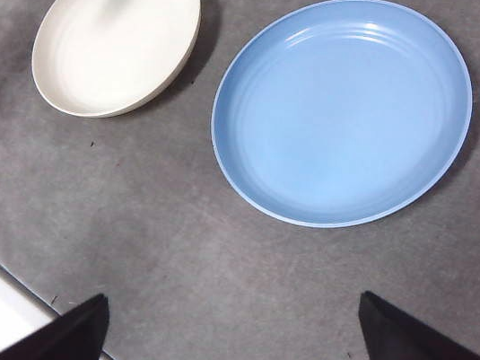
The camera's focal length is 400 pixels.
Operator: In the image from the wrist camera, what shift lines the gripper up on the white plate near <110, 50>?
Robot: left: 133 mm, then up: 73 mm
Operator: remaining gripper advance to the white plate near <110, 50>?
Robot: around 366 mm
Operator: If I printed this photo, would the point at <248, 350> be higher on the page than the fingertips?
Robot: no
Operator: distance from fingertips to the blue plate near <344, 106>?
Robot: around 261 mm
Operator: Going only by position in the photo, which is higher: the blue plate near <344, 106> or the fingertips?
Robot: the blue plate near <344, 106>
